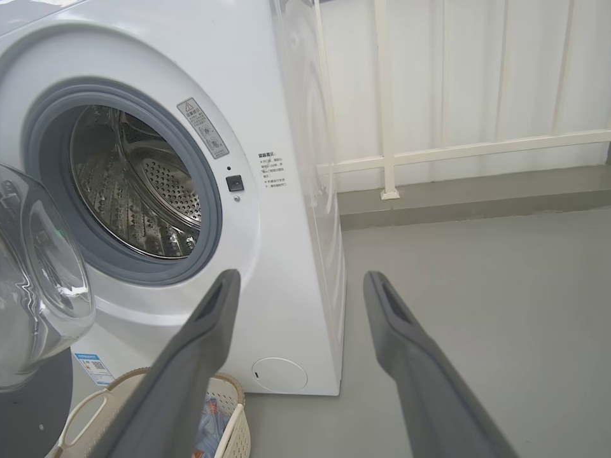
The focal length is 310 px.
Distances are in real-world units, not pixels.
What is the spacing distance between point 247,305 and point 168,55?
36.2 cm

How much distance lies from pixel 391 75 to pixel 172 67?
893 mm

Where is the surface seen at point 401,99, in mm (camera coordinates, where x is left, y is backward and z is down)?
(-332, -1101, -452)

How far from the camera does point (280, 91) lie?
345mm

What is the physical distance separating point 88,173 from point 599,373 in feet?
3.341

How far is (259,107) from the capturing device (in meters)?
0.355

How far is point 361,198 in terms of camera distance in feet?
4.082

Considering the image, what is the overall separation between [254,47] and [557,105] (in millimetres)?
1149

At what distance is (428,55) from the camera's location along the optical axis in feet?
3.369

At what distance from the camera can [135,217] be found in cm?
72.2

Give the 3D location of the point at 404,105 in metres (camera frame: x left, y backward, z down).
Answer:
(-0.346, -1.110, -0.432)

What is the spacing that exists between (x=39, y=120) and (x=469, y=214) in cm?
123.4

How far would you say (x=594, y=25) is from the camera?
0.917m

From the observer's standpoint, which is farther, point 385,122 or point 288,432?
point 385,122

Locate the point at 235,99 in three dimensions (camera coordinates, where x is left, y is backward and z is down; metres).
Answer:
(0.082, -0.354, -0.149)

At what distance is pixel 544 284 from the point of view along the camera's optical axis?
785mm

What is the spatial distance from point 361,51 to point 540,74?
0.580 metres

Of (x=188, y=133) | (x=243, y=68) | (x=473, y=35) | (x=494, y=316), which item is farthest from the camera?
(x=473, y=35)

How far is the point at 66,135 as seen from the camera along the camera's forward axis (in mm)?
476

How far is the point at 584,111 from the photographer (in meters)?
1.043

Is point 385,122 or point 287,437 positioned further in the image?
point 385,122

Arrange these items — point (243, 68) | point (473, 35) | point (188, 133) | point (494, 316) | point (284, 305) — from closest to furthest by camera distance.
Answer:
point (243, 68) → point (188, 133) → point (284, 305) → point (494, 316) → point (473, 35)
